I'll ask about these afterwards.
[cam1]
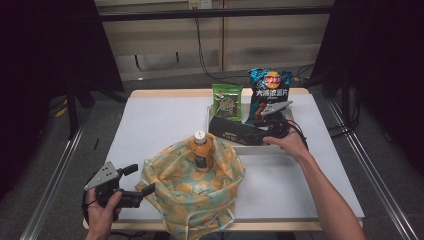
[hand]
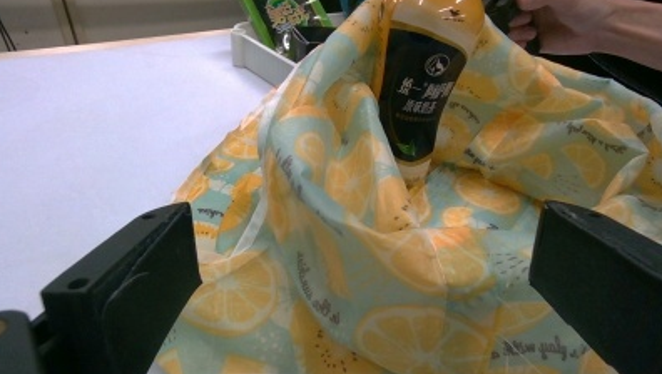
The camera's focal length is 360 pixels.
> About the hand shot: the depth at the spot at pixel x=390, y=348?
approximately 11.7 centimetres
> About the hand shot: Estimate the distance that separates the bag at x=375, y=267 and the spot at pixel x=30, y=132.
approximately 29.1 centimetres
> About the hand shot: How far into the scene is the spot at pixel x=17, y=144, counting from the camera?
approximately 25.4 centimetres
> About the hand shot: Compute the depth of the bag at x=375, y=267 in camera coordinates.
approximately 10.9 centimetres
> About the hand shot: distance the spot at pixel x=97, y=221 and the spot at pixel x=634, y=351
approximately 24.3 centimetres
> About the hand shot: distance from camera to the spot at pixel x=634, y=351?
approximately 6.4 centimetres
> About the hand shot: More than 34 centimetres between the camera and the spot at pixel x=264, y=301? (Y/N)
N
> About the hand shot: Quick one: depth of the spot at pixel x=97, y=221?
approximately 21.2 centimetres
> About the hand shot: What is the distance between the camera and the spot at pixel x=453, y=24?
approximately 18.4 centimetres
